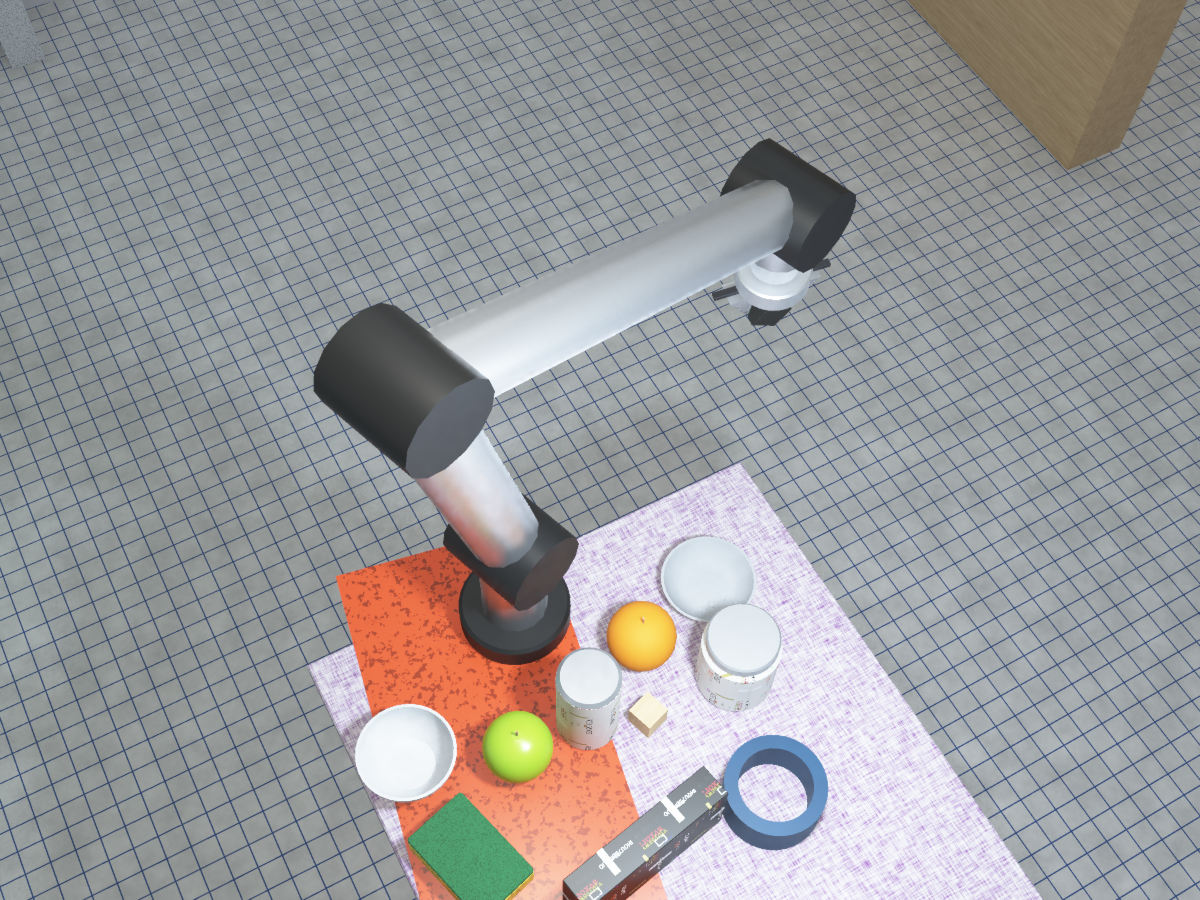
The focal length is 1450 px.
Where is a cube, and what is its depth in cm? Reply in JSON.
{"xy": [647, 714], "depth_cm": 151.3}
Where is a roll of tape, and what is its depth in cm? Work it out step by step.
Location: (789, 760)
Edges: (747, 842), (798, 741)
Apparent size = √((798 − 747)² + (842 − 741)²) = 113 px
Physical size ≈ 11.3 cm
Depth = focal length × physical size / apparent size = 1450 × 11.3 / 113 = 145.0 cm
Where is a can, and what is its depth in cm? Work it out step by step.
Location: (588, 698)
Edges: (556, 698), (620, 698)
Apparent size = 620 − 556 = 64 px
Physical size ≈ 6.3 cm
Depth = focal length × physical size / apparent size = 1450 × 6.3 / 64 = 142.7 cm
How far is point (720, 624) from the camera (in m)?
1.49
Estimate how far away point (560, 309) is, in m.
1.17
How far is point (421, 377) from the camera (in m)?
1.05
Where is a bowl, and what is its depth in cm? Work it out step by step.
Location: (406, 753)
Edges: (355, 753), (456, 753)
Apparent size = 456 − 355 = 101 px
Physical size ≈ 10.3 cm
Depth = focal length × physical size / apparent size = 1450 × 10.3 / 101 = 147.9 cm
